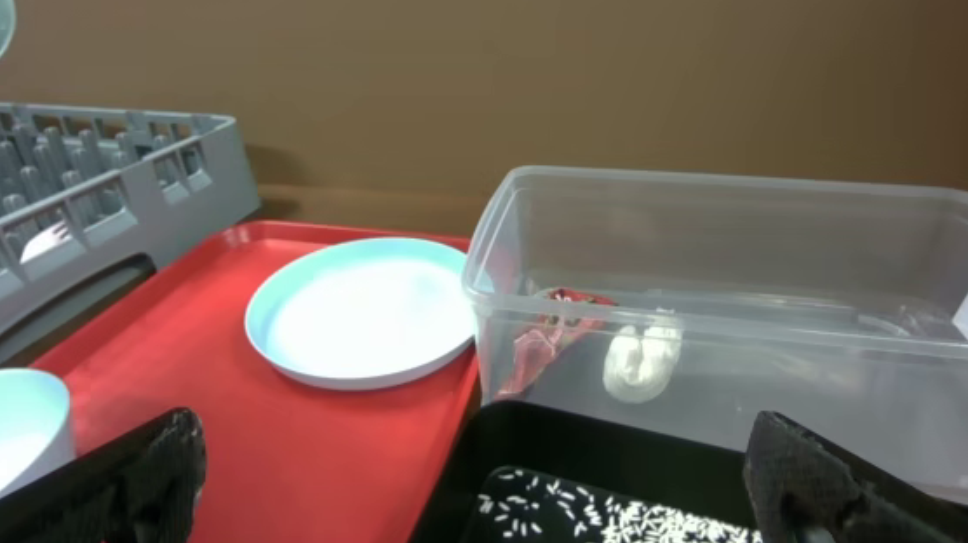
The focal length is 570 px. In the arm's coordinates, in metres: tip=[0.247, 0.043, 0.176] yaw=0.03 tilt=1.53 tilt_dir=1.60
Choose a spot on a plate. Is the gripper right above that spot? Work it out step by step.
Plate: at (359, 317)
Spot straight below the gripper: below the image
Offset right in the image ≈ -0.094 m
Offset up in the image ≈ 0.289 m
Image right, in the arm's axes = (cos(yaw), sin(yaw)) = (cos(0.03), sin(0.03)) = (1.000, 0.030)
Image up, in the arm's axes = (-sin(yaw), cos(yaw)) = (-0.030, 1.000)
Move = offset right × image right + offset up × image up = -0.094 × (1.000, 0.030) + 0.289 × (-0.030, 1.000) = (-0.103, 0.286) m
Target = tip + move = (0.247, 0.043) + (-0.103, 0.286) = (0.144, 0.329) m
Length of the move = √((-0.103)² + 0.286²) = 0.304 m
Lined up (within 0.02 m)? 0.304 ≥ 0.02, so no
